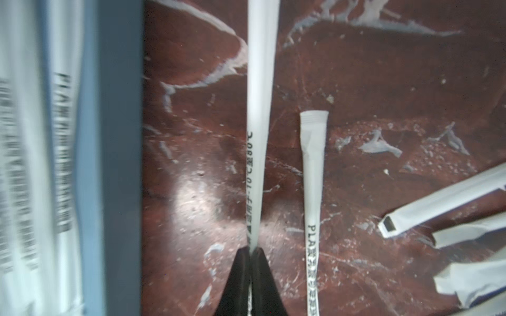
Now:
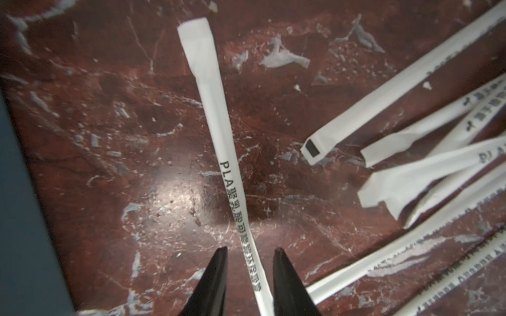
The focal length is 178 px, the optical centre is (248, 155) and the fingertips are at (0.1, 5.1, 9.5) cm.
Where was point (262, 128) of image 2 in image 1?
[347, 200]
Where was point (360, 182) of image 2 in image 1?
[425, 259]
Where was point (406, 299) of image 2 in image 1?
out of view
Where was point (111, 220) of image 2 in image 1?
[195, 254]
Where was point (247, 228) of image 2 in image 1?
[315, 283]
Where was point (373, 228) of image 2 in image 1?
[429, 301]
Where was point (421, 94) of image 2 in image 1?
[496, 194]
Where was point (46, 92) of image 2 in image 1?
[173, 143]
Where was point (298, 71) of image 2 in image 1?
[390, 159]
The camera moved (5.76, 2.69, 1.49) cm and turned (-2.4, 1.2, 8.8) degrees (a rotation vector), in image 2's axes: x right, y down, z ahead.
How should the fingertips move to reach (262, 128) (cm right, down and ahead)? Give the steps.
Match in image 1: (347, 200)
Lens distortion: small
With the camera's turn undone = (347, 200) rotated by (2.4, -1.2, -8.8) degrees = (346, 177)
Shift in x = 346 - 262 = 84 px
Pixels from centre = 346 - 248 = 98 px
Depth = (focal length * move right - pixels from centre * move ahead) / shift = (178 * 5.76 - 98 * 1.49) / 84 = (1025.28 - 146.02) / 84 = 879.26 / 84 = 10.5 cm
Right of the camera = (x - centre x) * depth / focal length = (262 - 248) * 10.5 / 178 = 0.8 cm
Down from the camera = (y - centre y) * depth / focal length = (128 - 155) * 10.5 / 178 = -1.6 cm
From the fingertips = (right, down, depth) - fingertips = (0.8, -1.6, 10.5) - (0.1, 5.1, 9.5) = (0.7, -6.7, 1.0) cm
Would the fingertips close on that exact spot? no
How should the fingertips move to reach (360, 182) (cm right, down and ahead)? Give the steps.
Match in image 1: (425, 259)
Lens distortion: small
With the camera's turn undone = (425, 259) rotated by (2.4, -1.2, -8.8) degrees = (427, 221)
Shift in x = 427 - 360 = 67 px
Pixels from centre = 427 - 248 = 179 px
Depth = (focal length * move right - pixels from centre * move ahead) / shift = (178 * 5.76 - 179 * 1.49) / 67 = (1025.28 - 266.71) / 67 = 758.57 / 67 = 11.3 cm
Right of the camera = (x - centre x) * depth / focal length = (360 - 248) * 11.3 / 178 = 7.1 cm
Down from the camera = (y - centre y) * depth / focal length = (182 - 155) * 11.3 / 178 = 1.7 cm
From the fingertips = (right, down, depth) - fingertips = (7.1, 1.7, 11.3) - (0.1, 5.1, 9.5) = (7.0, -3.4, 1.8) cm
Would the fingertips close on that exact spot? no
